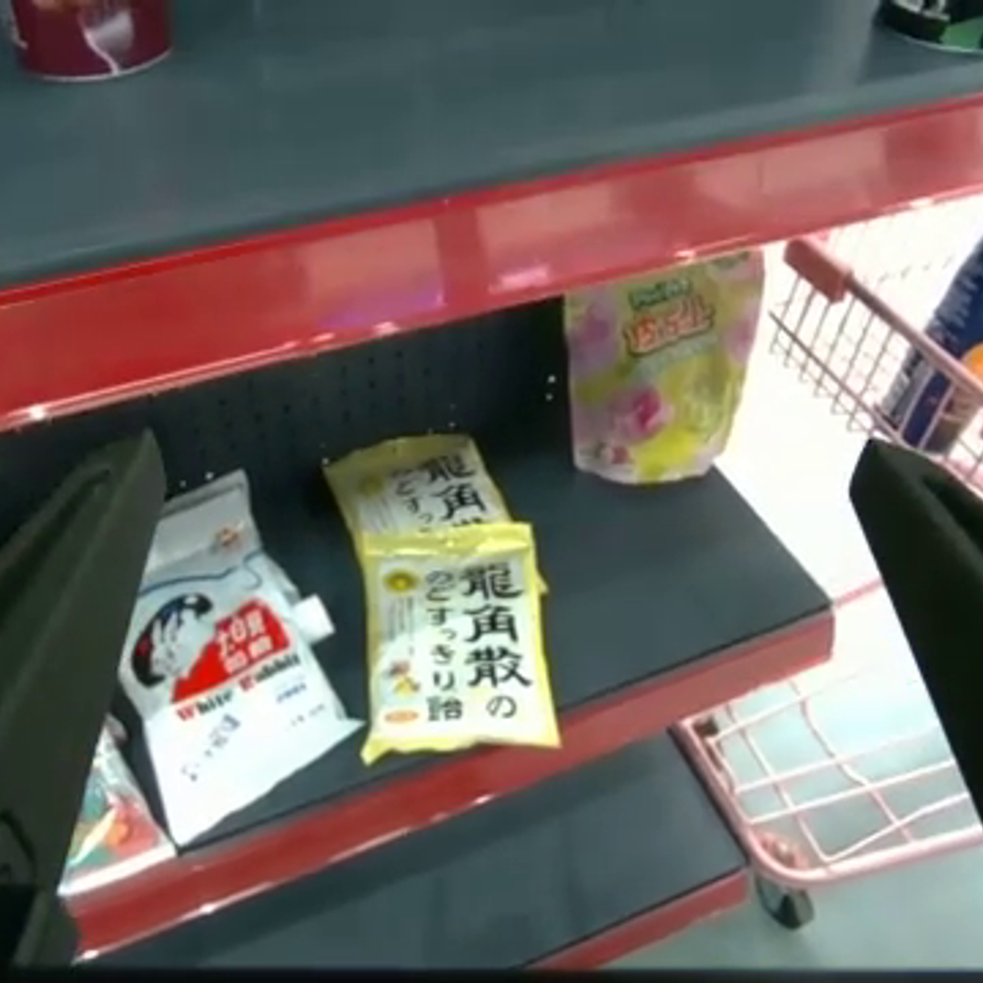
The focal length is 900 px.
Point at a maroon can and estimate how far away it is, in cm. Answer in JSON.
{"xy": [86, 39], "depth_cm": 35.2}
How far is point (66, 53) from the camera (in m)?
0.36
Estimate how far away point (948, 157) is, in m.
0.36
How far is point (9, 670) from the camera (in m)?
0.09
